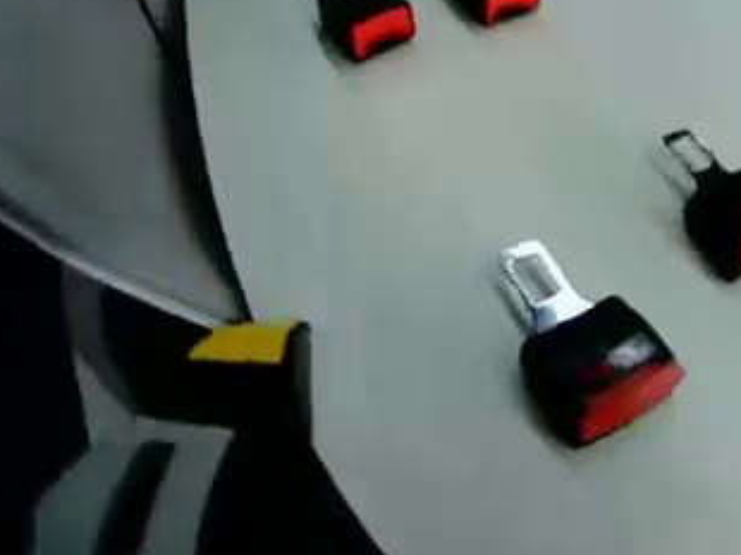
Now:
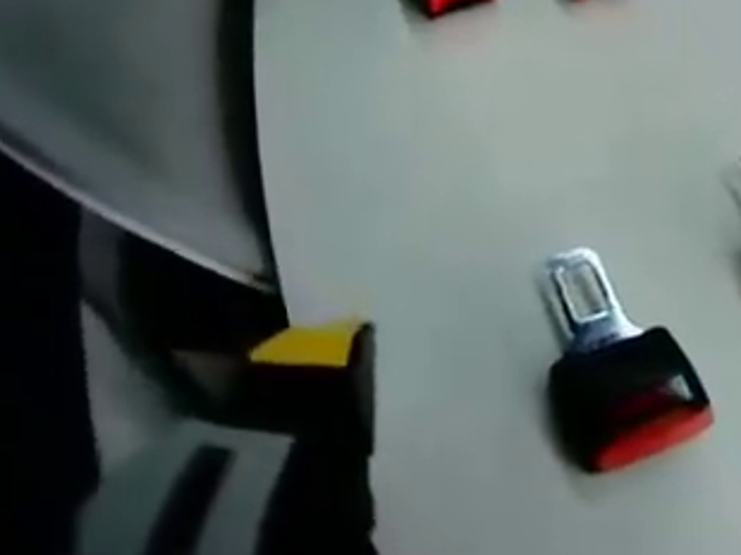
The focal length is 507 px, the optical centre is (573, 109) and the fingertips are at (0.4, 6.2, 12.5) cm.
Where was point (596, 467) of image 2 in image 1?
[580, 439]
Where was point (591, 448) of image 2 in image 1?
[571, 421]
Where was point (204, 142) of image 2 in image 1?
[165, 201]
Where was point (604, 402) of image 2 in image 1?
[573, 375]
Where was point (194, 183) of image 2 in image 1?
[162, 238]
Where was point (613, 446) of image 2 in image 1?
[591, 415]
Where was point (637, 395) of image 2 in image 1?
[604, 363]
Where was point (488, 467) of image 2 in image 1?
[473, 453]
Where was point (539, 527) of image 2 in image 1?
[532, 504]
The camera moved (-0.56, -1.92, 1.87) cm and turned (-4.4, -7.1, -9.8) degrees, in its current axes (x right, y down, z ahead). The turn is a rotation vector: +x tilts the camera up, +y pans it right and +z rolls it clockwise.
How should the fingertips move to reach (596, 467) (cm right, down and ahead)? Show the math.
Same point in image 1: (580, 439)
Lens distortion: too large to triangulate
Depth by eye ≈ 14.8 cm
Right of the camera ≈ 0.8 cm
Down from the camera ≈ 12.7 cm
Offset = (right, down, depth) - fingertips = (0.8, 12.7, 14.8) - (0.4, 6.2, 12.5) = (0.4, 6.5, 2.3) cm
Would the fingertips close on that exact spot? no
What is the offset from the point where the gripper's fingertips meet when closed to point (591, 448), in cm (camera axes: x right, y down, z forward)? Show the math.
Same point in image 1: (571, 421)
Lens distortion: too large to triangulate
Depth by eye ≈ 14.6 cm
Right of the camera ≈ 0.6 cm
Down from the camera ≈ 11.6 cm
Offset = (right, down, depth) - fingertips = (0.6, 11.6, 14.6) - (0.4, 6.2, 12.5) = (0.2, 5.4, 2.1) cm
Would the fingertips close on that exact spot? no
